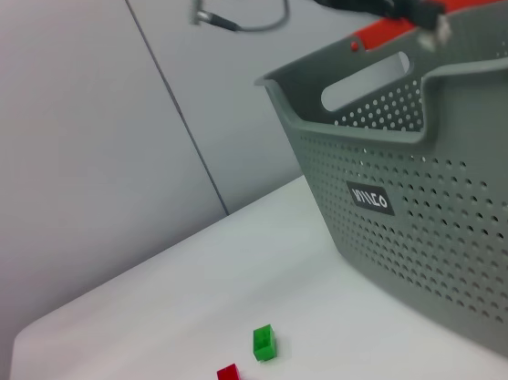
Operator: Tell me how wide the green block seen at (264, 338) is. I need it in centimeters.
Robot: 1.8 cm
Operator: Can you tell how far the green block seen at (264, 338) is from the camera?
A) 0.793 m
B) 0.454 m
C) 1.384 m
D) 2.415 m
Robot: B
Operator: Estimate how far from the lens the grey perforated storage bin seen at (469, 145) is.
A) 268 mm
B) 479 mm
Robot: A
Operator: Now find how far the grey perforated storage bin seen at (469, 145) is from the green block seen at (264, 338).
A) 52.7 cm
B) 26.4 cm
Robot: B
